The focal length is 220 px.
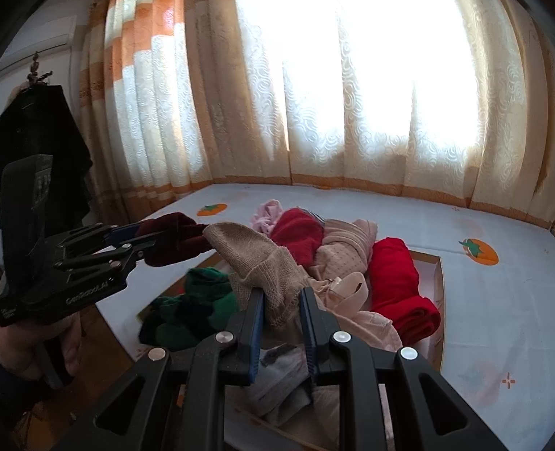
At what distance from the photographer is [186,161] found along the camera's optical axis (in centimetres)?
87.0

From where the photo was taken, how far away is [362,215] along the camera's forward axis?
1.505 ft

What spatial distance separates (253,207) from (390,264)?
0.386 m

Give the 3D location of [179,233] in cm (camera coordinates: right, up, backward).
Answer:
(-9.4, -0.7, -20.0)

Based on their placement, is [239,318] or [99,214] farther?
[99,214]

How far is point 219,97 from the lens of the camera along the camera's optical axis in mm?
646

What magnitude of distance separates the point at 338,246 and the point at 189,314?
184 mm

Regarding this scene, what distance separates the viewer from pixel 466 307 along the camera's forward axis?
8.06 inches

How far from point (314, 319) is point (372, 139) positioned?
1.760 ft

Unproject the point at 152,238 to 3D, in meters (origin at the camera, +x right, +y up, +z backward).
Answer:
(-0.122, -0.012, -0.193)

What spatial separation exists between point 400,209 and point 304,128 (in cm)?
33.3

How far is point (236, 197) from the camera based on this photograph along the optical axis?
64.2 centimetres

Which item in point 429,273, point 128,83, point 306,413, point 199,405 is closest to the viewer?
point 199,405

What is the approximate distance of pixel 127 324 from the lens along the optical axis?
0.256m

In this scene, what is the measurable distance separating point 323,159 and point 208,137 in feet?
1.435

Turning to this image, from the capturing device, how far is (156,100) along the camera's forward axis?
73.1cm

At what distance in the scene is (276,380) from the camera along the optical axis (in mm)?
142

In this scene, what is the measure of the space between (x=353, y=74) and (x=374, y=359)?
0.568m

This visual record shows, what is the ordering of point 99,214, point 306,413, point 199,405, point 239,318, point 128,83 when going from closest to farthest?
1. point 199,405
2. point 239,318
3. point 306,413
4. point 128,83
5. point 99,214

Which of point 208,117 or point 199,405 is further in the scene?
point 208,117

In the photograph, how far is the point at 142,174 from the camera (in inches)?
41.20

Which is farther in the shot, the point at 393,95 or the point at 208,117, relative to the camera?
the point at 208,117

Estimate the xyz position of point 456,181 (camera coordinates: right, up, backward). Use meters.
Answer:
(0.454, 0.118, -0.426)
